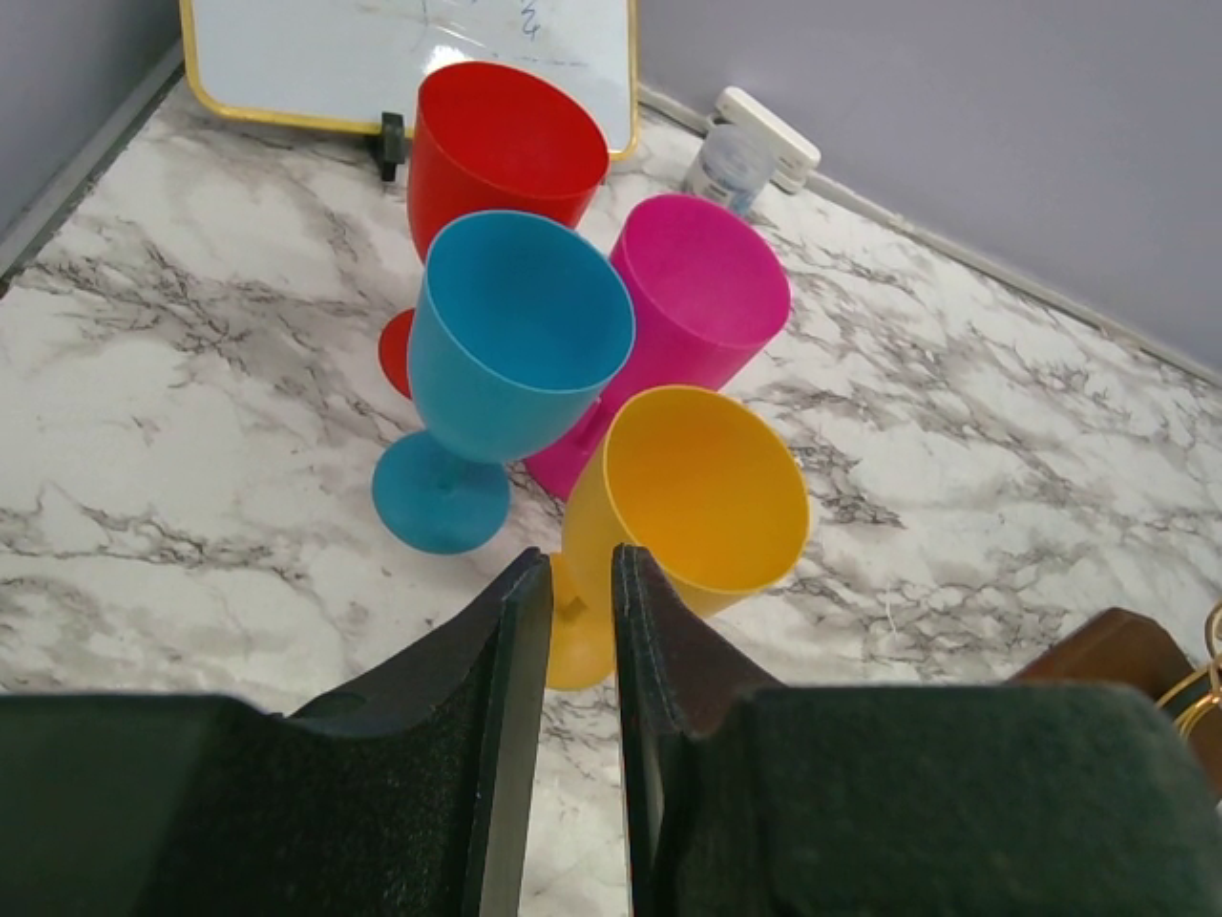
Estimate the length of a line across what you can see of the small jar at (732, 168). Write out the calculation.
Real size ≈ 5.6 cm
Edge pixels: (700, 153), (765, 185)
Size in pixels = √((765 − 700)² + (185 − 153)²) = 72 px
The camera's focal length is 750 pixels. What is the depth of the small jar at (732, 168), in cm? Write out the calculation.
Distance = focal length × real size ÷ size in pixels = 750 × 5.6 ÷ 72 = 58.3 cm
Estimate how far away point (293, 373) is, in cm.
40.6
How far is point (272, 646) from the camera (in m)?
0.340
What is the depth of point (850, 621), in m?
0.474
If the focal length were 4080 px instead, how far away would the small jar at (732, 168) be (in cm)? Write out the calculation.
Distance = focal length × real size ÷ size in pixels = 4080 × 5.6 ÷ 72 = 317.3 cm
